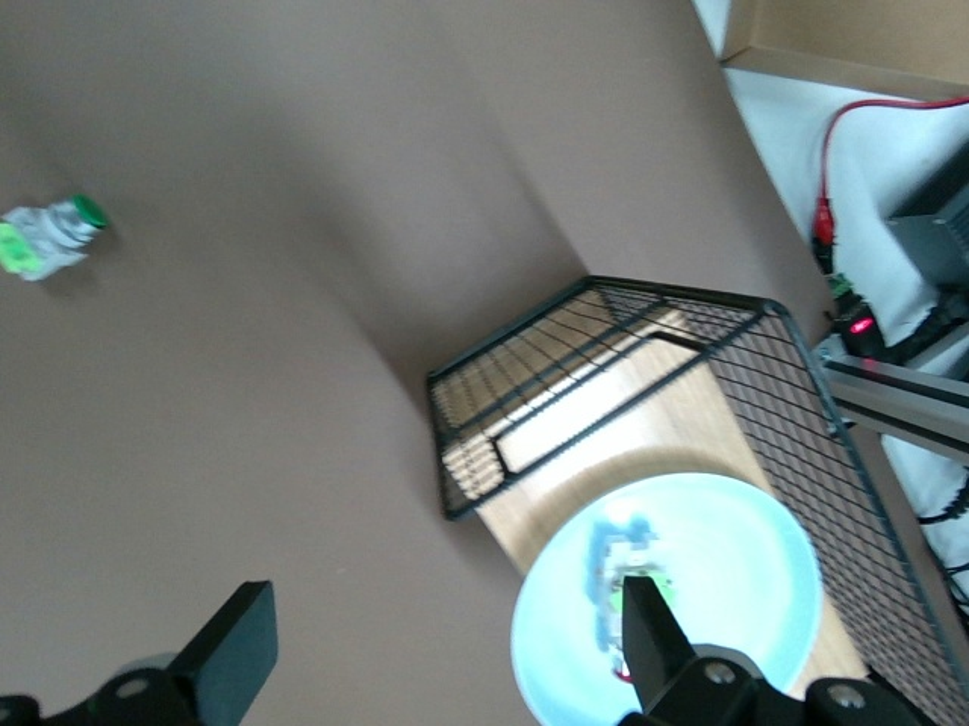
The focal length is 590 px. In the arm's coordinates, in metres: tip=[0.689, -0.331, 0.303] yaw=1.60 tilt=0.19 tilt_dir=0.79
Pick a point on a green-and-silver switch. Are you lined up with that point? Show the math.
Green-and-silver switch: pixel (46, 236)
Where the gripper would land: (424, 362)
Error right in the picture: about -0.247 m
Error up in the picture: about 0.101 m
Picture right, in the arm's axes = (cos(yaw), sin(yaw)) = (cos(1.60), sin(1.60)) = (-0.029, 1.000)
Picture up, in the arm's axes = (-sin(yaw), cos(yaw)) = (-1.000, -0.029)
Move = error right * picture right + error up * picture up = -0.247 * (-0.029, 1.000) + 0.101 * (-1.000, -0.029) = (-0.094, -0.250) m
New position = tip + move = (0.689, -0.331) + (-0.094, -0.250) = (0.595, -0.581) m
Distance to move = sqrt((-0.094)^2 + (-0.250)^2) = 0.267 m
Lined up (within 0.02 m)? 0.267 >= 0.02, so no
